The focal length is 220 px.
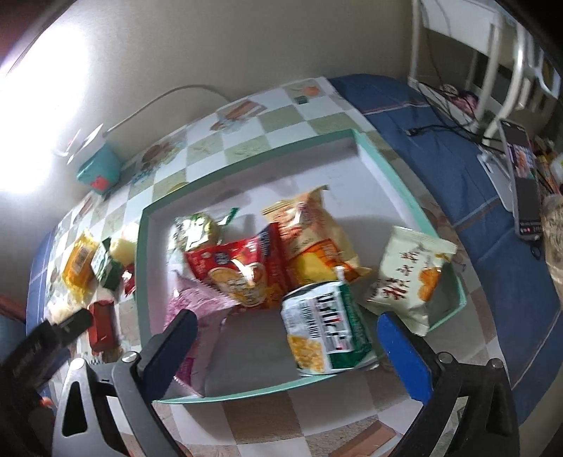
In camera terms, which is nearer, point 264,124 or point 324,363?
point 324,363

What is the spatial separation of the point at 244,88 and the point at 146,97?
0.654 feet

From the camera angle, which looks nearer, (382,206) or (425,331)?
(425,331)

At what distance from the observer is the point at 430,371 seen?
2.18 inches

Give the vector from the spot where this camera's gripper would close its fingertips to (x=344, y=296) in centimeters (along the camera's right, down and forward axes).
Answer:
(3.6, -0.6, 0.2)

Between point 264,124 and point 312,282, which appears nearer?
point 312,282

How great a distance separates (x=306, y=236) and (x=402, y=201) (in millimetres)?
115

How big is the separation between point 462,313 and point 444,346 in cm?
3.8

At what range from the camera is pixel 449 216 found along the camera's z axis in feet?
0.637

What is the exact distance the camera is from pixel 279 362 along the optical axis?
6.65 inches

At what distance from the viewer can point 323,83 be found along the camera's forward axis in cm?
31.9

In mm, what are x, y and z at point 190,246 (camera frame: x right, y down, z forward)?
(-96, -1, 206)

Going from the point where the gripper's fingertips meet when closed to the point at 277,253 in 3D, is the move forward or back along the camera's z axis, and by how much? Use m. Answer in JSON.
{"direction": "forward", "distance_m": 0.039}

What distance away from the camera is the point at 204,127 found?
1.098 ft

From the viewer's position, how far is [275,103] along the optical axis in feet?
1.059

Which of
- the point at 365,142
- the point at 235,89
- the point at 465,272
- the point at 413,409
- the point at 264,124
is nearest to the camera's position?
the point at 413,409

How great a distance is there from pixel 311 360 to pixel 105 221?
41.3cm

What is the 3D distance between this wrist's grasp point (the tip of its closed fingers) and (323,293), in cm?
2.7

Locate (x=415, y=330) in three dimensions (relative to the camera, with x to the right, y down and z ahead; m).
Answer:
(0.098, 0.063, 0.133)

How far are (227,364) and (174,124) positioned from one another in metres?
0.444

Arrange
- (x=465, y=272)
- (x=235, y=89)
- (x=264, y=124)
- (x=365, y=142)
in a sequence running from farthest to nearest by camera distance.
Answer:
(x=235, y=89), (x=264, y=124), (x=365, y=142), (x=465, y=272)

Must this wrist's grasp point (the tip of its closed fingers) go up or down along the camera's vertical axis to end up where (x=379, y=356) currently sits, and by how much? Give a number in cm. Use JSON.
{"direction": "down", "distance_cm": 4.3}

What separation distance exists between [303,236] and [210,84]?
1.228 ft

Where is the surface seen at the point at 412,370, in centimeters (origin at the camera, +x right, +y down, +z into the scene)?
(5.1, 4.9, 6.5)

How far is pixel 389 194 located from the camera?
0.213 metres

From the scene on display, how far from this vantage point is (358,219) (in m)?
0.211

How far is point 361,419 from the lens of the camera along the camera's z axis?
135mm
